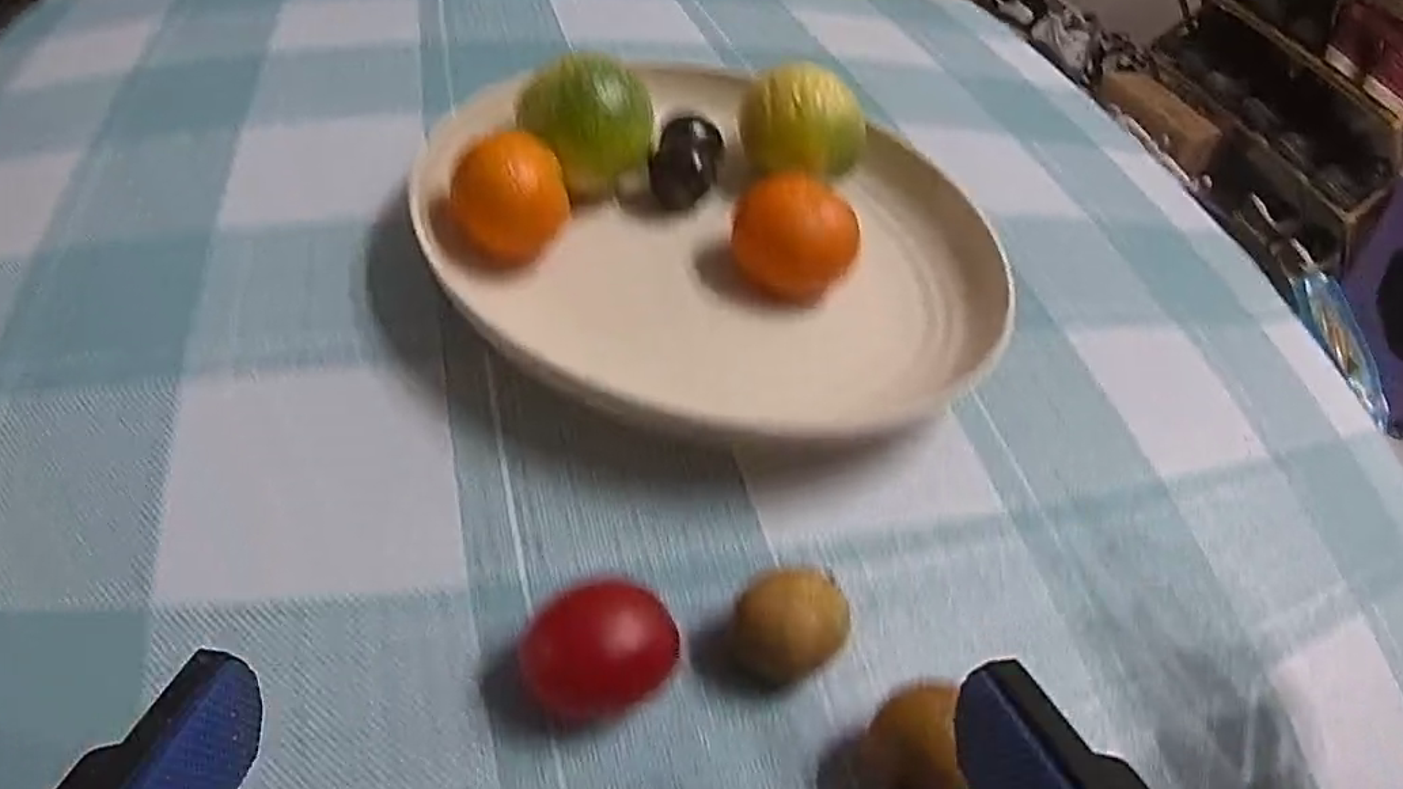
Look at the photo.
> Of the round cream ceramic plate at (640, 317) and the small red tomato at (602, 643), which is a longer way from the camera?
the round cream ceramic plate
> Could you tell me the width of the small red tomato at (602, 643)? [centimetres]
3.3cm
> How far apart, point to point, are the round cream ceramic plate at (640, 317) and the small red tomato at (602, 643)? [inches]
5.2in
